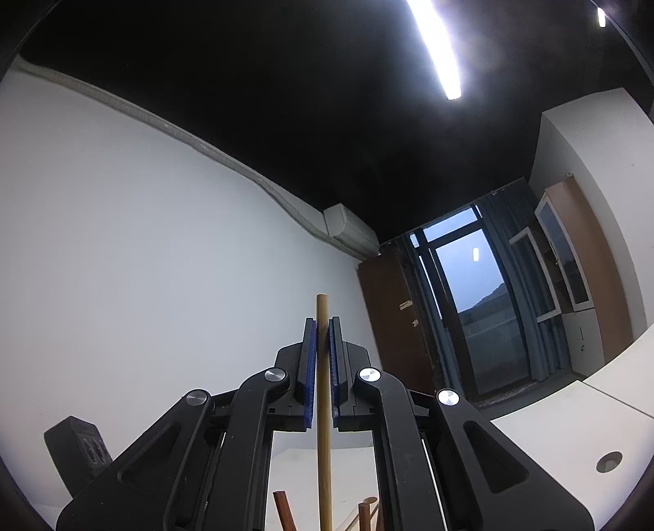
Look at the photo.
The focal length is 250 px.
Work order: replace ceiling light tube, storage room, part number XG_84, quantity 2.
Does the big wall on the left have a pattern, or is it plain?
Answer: It is plain white with no pattern.
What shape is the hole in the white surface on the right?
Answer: The hole is round.
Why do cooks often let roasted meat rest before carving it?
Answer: Resting helps the meat hold on to its juices when it is cut.
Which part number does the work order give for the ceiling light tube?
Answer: The part number is XG_84.
How far is the wall at (143, 266) from me, looking through this camera (m)? Answer in a sentence.
Answer: The estimated depth of the wall at (143, 266) from the camera is 0.74 metres.
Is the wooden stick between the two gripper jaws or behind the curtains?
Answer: Between
